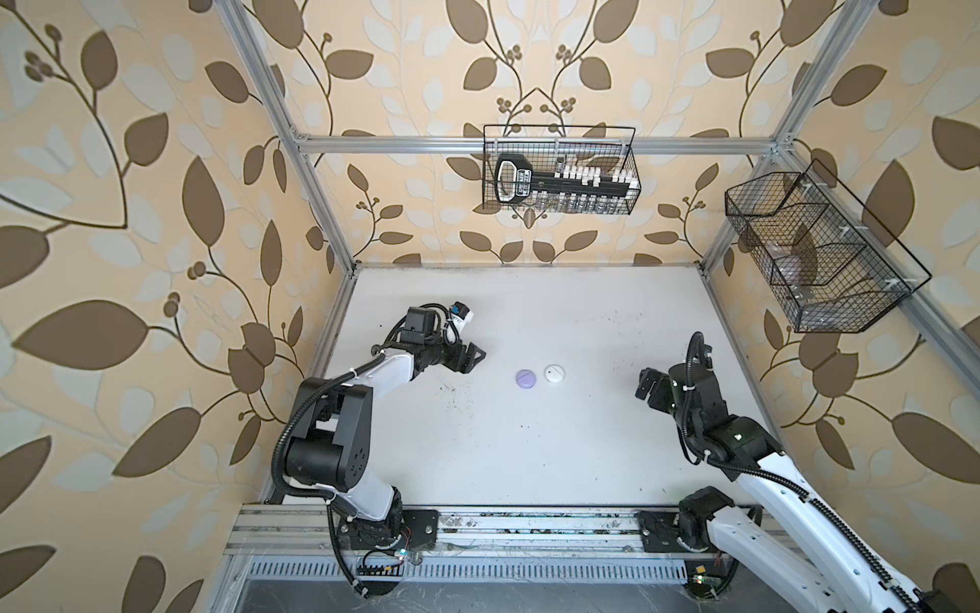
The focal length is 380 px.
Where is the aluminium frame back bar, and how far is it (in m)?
(302, 144), 0.932 m
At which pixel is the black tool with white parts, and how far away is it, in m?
(516, 179), 0.847 m
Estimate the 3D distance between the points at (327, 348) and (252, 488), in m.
0.37
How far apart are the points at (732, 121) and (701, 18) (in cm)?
25.6
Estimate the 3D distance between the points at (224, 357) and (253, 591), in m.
0.44
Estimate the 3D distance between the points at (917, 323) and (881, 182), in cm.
27.3
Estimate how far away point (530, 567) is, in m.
0.72
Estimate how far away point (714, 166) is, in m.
0.99
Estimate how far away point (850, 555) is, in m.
0.43
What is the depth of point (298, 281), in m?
1.00
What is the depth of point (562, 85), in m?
0.84
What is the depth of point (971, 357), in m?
0.54
